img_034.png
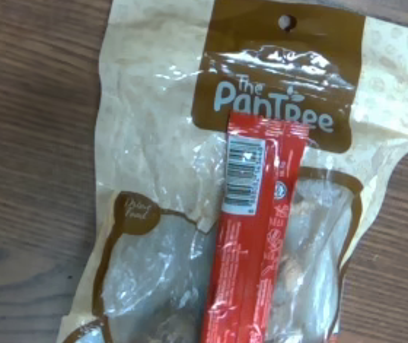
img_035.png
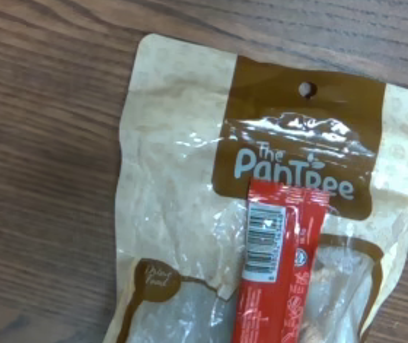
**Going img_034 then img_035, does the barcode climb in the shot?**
No.

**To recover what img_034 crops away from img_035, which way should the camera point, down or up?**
Up.

